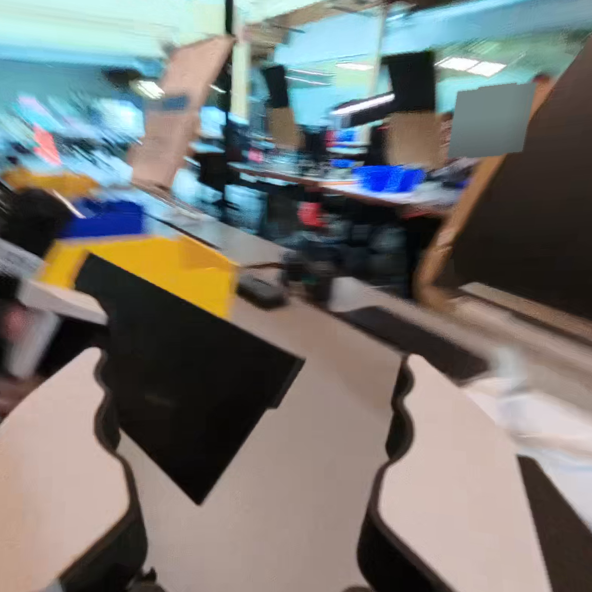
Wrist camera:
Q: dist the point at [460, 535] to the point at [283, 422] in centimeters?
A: 38.9
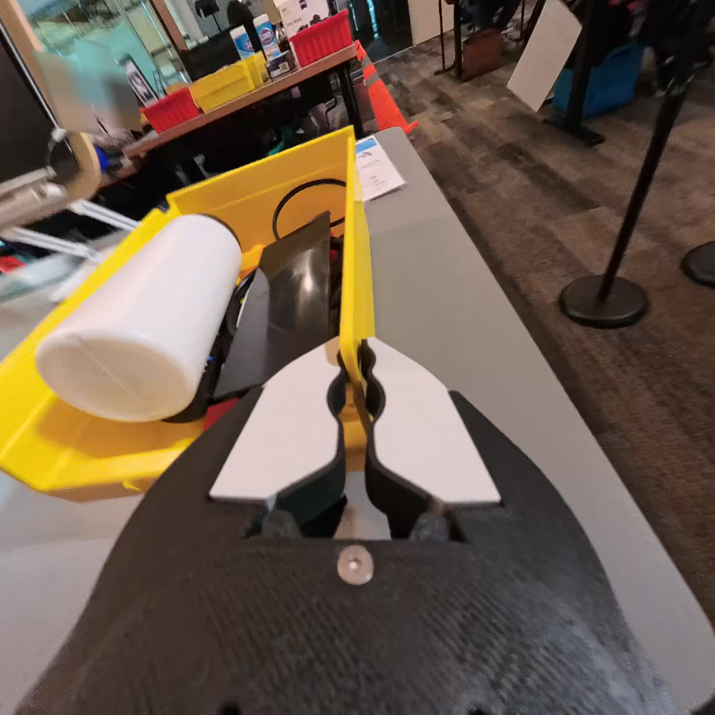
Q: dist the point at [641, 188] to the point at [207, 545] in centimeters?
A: 111.5
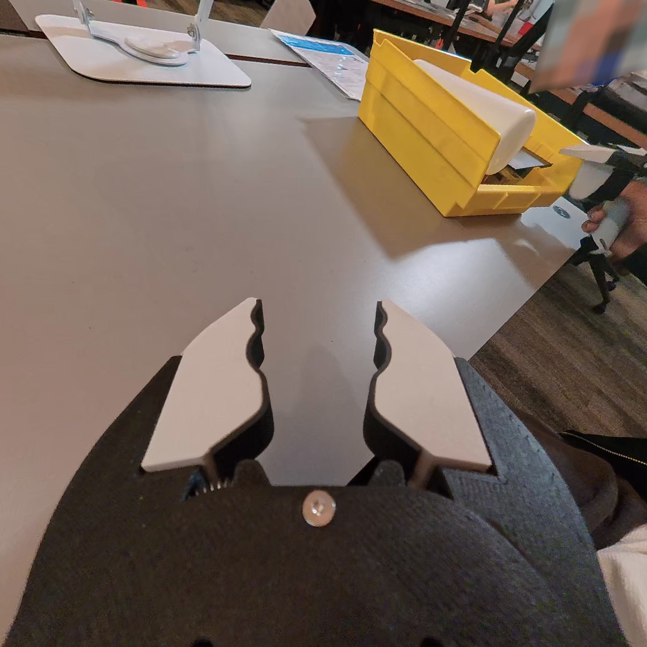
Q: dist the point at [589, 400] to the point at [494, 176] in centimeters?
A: 146.5
